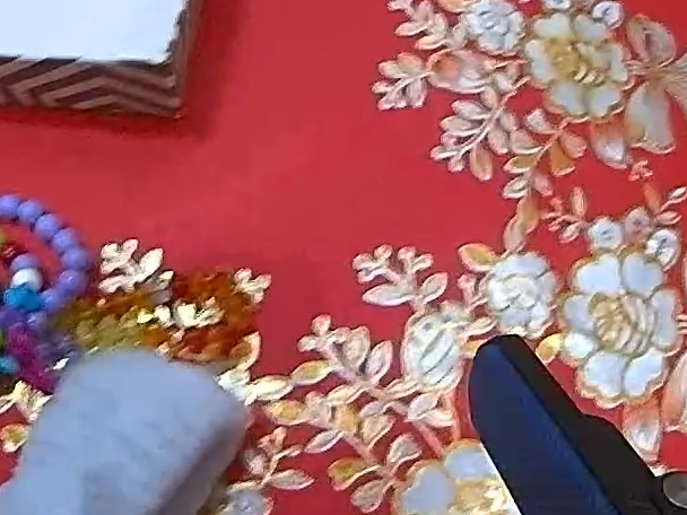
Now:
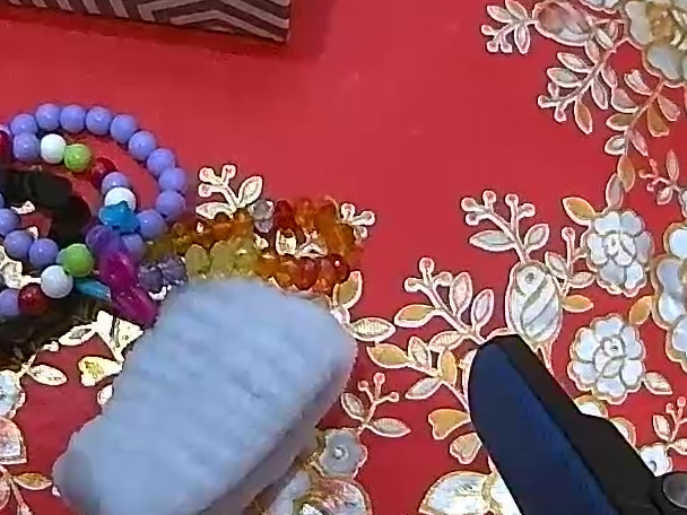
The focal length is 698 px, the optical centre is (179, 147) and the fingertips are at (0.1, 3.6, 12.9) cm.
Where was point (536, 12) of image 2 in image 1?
[431, 64]
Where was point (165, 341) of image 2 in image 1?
[61, 410]
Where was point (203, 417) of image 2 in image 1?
[96, 478]
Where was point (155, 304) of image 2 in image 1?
[55, 377]
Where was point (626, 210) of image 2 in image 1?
[528, 252]
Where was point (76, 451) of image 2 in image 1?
out of view
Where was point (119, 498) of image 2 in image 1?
out of view
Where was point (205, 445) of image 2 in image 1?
[98, 503]
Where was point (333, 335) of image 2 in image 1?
[216, 400]
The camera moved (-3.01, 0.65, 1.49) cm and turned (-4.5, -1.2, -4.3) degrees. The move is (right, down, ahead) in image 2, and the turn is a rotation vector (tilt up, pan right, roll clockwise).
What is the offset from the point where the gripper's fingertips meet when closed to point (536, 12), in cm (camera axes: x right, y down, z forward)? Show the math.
Match in image 1: (431, 64)
Lens distortion: too large to triangulate
Depth ≈ 23.7 cm
Right of the camera ≈ 13.5 cm
Down from the camera ≈ -5.1 cm
From the fingertips = (right, down, depth) - fingertips = (13.5, -5.1, 23.7) - (0.1, 3.6, 12.9) = (13.4, -8.7, 10.8) cm
Between the fingers? no
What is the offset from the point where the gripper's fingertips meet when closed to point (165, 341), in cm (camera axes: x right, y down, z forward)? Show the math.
Match in image 1: (61, 410)
Lens distortion: too large to triangulate
Depth ≈ 17.2 cm
Right of the camera = (x - centre x) * depth / focal length = (165 - 179) * 17.2 / 698 = -0.3 cm
Down from the camera = (y - centre y) * depth / focal length = (341 - 147) * 17.2 / 698 = 4.8 cm
From the fingertips = (right, down, depth) - fingertips = (-0.3, 4.8, 17.2) - (0.1, 3.6, 12.9) = (-0.4, 1.2, 4.3) cm
Between the fingers? no
